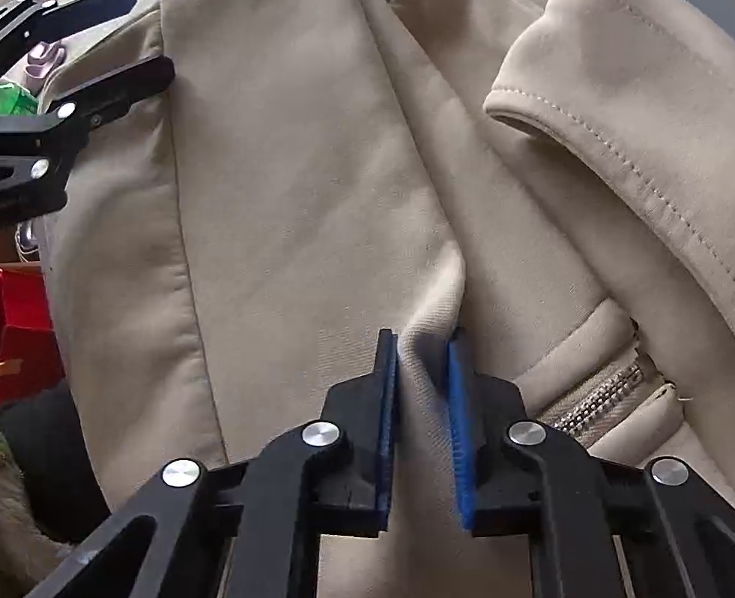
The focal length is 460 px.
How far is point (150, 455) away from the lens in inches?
5.35

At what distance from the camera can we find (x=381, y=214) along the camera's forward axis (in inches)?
5.12

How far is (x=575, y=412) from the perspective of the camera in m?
0.111

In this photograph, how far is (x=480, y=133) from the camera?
13.1cm

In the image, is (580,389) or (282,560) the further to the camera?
(580,389)

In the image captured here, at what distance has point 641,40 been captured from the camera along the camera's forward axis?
0.324 feet

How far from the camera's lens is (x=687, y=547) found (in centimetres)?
4.9

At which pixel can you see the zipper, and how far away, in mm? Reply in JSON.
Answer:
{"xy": [609, 389], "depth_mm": 110}

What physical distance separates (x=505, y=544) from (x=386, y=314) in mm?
70

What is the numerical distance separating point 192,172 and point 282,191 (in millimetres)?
40

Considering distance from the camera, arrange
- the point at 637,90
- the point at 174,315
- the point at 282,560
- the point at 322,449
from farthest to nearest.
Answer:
1. the point at 174,315
2. the point at 637,90
3. the point at 322,449
4. the point at 282,560

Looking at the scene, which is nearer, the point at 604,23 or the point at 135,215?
the point at 604,23

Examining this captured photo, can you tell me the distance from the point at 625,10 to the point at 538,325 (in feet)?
0.316

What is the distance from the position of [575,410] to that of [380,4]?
15.2 cm

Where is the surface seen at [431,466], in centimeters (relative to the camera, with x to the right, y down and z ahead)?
(1.5, 4.2, 10.9)

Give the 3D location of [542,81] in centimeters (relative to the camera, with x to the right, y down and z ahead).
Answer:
(4.8, -5.9, 11.0)

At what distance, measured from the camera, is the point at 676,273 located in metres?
0.102

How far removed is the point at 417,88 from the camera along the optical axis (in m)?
0.138
